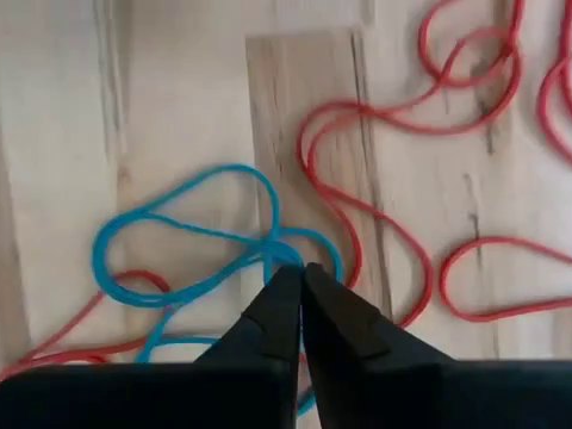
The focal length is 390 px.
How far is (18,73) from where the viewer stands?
0.420 ft

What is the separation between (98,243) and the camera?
133 mm

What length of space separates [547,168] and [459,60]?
1.87 inches

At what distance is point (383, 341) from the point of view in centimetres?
6.4

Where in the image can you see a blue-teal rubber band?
(191, 243)

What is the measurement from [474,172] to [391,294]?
50 millimetres

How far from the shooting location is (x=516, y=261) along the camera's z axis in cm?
13.7

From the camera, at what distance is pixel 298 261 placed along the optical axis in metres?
0.14

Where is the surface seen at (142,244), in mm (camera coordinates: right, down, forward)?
(-50, 11, 133)

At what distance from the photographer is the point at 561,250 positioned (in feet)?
0.45

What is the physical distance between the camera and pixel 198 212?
0.13 metres

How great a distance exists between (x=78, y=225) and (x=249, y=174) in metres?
0.06

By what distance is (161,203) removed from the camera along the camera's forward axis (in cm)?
13.3

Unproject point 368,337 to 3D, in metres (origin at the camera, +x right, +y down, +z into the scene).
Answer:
(0.014, 0.020, 0.065)

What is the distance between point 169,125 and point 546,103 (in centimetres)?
12.7
